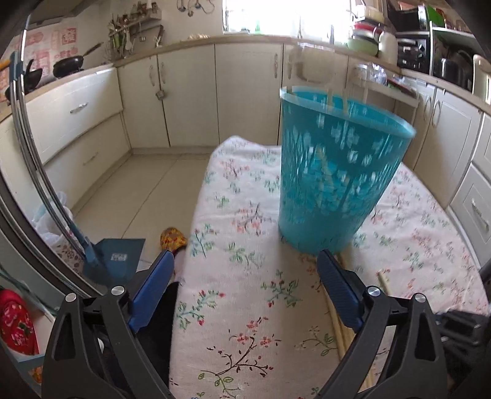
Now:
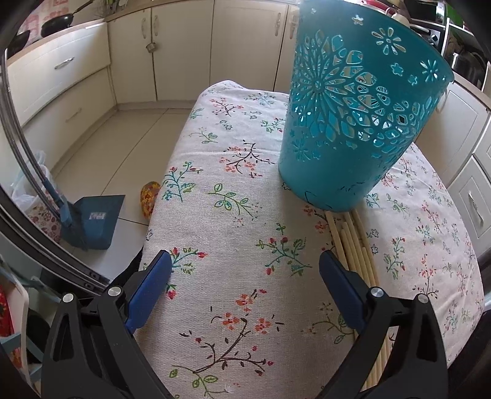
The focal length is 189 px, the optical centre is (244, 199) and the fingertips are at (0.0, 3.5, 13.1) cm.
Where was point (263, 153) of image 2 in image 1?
[266, 213]
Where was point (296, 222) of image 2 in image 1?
[291, 268]
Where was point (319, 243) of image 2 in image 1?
[309, 282]
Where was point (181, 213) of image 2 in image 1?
[205, 265]
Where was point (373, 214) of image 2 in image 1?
[358, 253]
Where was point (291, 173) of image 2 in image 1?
[287, 230]
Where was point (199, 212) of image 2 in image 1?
[219, 264]
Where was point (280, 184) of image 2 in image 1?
[279, 238]
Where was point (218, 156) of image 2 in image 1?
[230, 219]
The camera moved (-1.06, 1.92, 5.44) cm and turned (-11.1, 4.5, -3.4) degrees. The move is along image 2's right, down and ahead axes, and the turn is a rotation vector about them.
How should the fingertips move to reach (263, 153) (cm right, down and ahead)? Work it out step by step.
In image 1: (266, 213)
Lens distortion: small
Corrected for the turn = (266, 213) rotated by (11.1, -4.5, 3.4) degrees = (251, 177)
Parallax in y = 177 - 153 = 24 px
Pixels from centre = 177 - 199 = -22 px
Depth = (focal length × move down - pixels from centre × move ahead) / parallax = (189 × 1.92 - (-22) × 5.44) / 24 = (362.88 - (-119.68)) / 24 = 482.56 / 24 = 20.1 cm
Right of the camera = (x - centre x) × depth / focal length = (263 - 244) × 20.1 / 189 = 2.0 cm
Down from the camera = (y - centre y) × depth / focal length = (153 - 199) × 20.1 / 189 = -4.9 cm
From the fingertips = (right, down, depth) - fingertips = (2.0, -4.9, 20.1) - (0.0, 3.5, 13.1) = (2.0, -8.4, 7.0) cm
Between the fingers? no
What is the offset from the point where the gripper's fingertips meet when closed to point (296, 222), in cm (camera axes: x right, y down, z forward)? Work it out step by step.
In image 1: (291, 268)
Lens distortion: small
Corrected for the turn = (291, 268) rotated by (11.1, -4.5, 3.4) degrees = (271, 230)
Parallax in x = 271 - 296 = -25 px
Pixels from centre = 271 - 244 = 27 px
Depth = (focal length × move right - pixels from centre × move ahead) / parallax = (189 × (-1.06) - 27 × 5.44) / (-25) = (-200.34 - 146.88) / (-25) = -347.22 / (-25) = 13.9 cm
Right of the camera = (x - centre x) × depth / focal length = (296 - 244) × 13.9 / 189 = 3.8 cm
Down from the camera = (y - centre y) × depth / focal length = (222 - 199) × 13.9 / 189 = 1.7 cm
From the fingertips = (right, down, depth) - fingertips = (3.8, 1.7, 13.9) - (0.0, 3.5, 13.1) = (3.8, -1.8, 0.8) cm
Between the fingers? maybe
